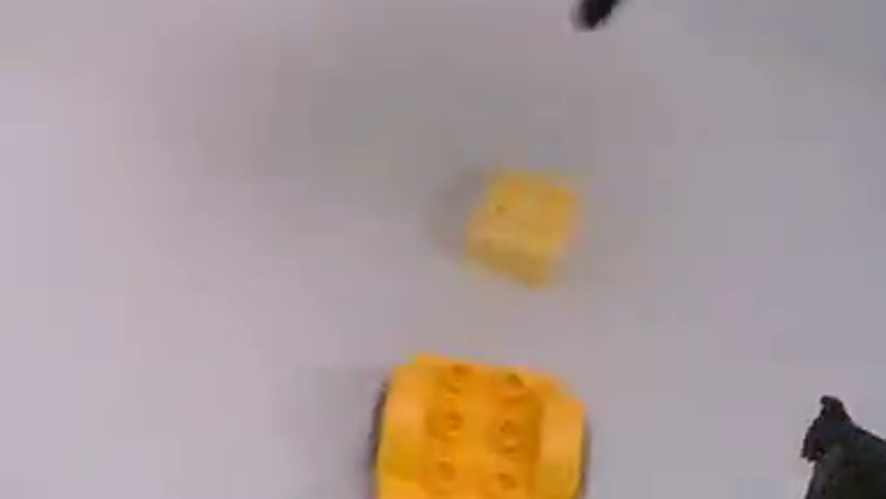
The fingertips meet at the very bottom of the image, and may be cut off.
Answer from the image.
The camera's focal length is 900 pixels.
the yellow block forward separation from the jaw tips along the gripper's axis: 20.3 cm.
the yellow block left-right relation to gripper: Right.
